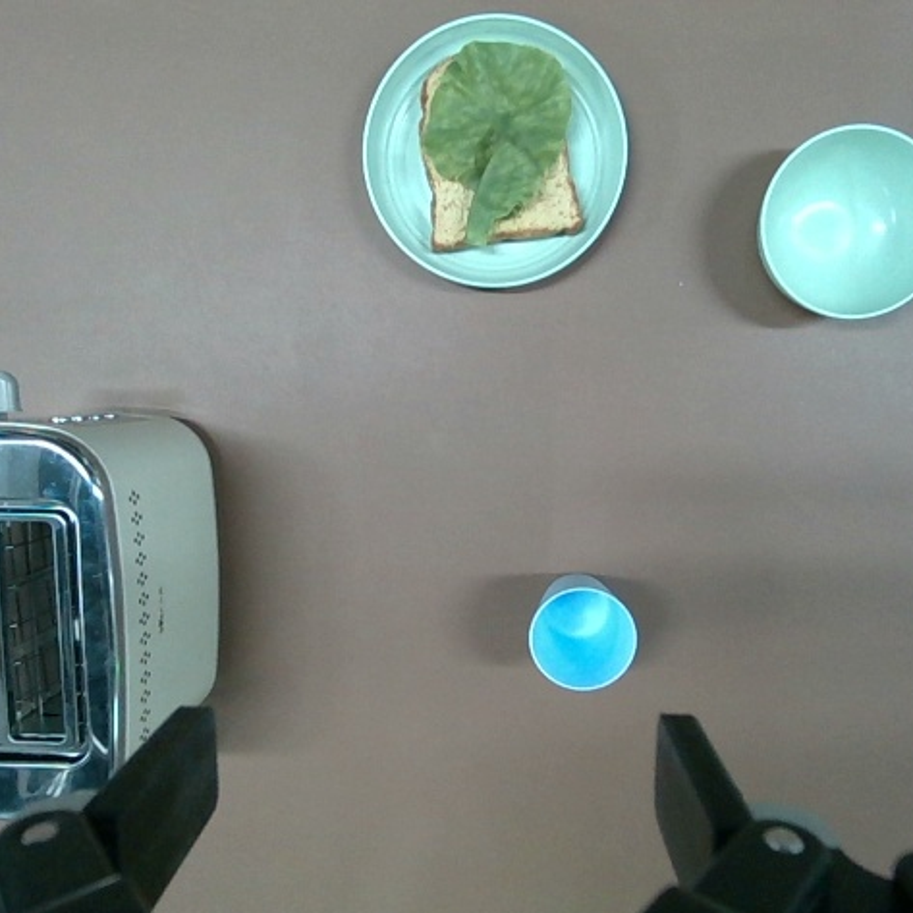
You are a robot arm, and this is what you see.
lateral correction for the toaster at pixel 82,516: left
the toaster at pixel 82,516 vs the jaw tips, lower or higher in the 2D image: higher
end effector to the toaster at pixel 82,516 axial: 28.7 cm
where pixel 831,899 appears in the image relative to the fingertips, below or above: below
